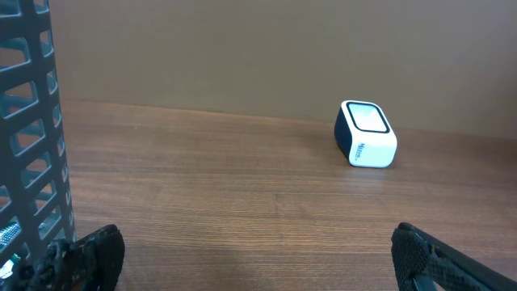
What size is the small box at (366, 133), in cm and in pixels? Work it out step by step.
Real size ≈ 10.9 cm
Edges: (334, 133), (393, 133)
Size in the image = 393 − 334 = 59 px
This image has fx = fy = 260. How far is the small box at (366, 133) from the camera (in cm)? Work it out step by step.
Distance from the camera = focal length × real size / size in the image = 260 × 10.9 / 59 = 48.0 cm
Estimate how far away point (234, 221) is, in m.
0.331
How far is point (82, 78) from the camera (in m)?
0.551
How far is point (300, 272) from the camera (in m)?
0.280
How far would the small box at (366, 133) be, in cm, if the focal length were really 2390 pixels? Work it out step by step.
Distance from the camera = focal length × real size / size in the image = 2390 × 10.9 / 59 = 441.5 cm
